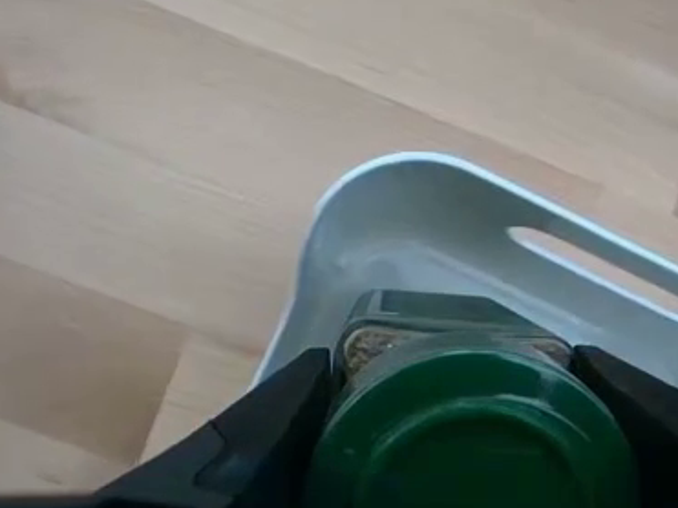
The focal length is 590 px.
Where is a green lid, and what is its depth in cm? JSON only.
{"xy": [470, 496], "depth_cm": 6.8}
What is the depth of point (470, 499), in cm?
6.8
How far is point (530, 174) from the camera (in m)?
0.200
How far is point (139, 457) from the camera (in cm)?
18.8
